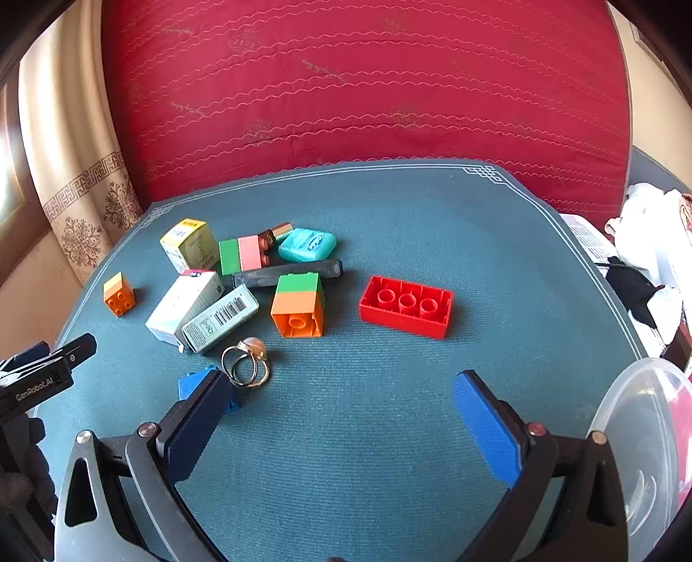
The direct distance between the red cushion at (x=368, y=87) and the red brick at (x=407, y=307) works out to 49.6 cm.
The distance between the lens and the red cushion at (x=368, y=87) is 41.9 cm.
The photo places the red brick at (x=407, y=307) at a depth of 18.1 cm.
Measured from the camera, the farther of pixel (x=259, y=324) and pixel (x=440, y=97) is pixel (x=440, y=97).
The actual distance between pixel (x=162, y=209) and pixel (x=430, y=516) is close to 65.7 cm.
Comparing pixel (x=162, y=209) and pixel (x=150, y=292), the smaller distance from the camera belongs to pixel (x=150, y=292).
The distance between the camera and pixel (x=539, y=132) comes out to 43.3 cm.
